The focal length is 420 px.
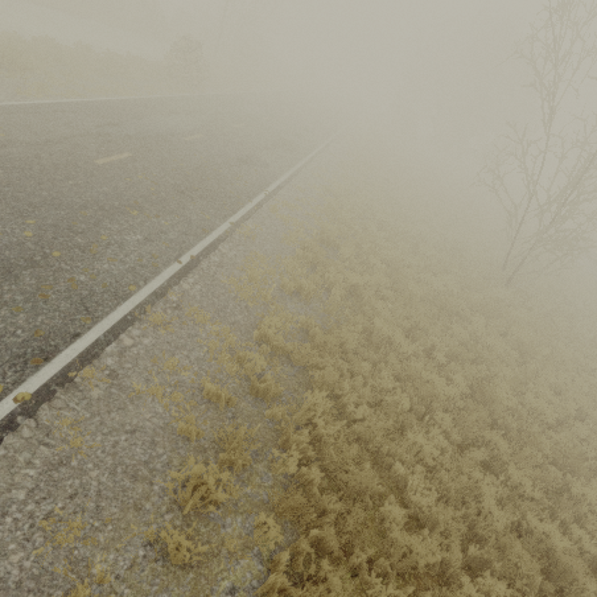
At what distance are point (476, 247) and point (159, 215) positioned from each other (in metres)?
15.8

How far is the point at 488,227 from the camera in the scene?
2527 cm

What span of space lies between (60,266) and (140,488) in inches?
164

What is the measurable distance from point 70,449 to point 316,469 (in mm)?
3215

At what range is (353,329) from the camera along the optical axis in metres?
9.57

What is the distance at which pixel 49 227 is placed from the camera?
8.09 m

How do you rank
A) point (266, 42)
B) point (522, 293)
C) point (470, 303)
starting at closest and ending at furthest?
point (470, 303)
point (522, 293)
point (266, 42)

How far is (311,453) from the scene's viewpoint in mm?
6358

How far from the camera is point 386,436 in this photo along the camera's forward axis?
775 cm

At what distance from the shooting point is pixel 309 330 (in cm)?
912

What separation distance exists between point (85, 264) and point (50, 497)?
13.6 ft

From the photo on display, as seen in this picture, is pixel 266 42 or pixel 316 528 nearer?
pixel 316 528

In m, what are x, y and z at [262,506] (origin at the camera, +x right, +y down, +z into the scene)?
(-0.44, 2.64, 5.64)

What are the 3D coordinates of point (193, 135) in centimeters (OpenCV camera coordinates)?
(-402, -634, 1620)

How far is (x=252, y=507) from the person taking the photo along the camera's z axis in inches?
219

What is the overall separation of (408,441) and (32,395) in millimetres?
5654

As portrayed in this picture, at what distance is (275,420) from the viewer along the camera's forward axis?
22.4ft

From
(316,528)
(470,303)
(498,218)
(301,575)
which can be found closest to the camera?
(301,575)

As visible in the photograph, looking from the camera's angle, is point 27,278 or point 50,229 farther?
point 50,229

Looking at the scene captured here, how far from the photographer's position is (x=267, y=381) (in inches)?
278

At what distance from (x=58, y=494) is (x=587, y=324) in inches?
721

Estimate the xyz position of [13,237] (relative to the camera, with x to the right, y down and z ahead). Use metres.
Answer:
(-4.86, -1.08, 7.50)

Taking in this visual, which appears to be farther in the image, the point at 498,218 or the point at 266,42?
the point at 266,42
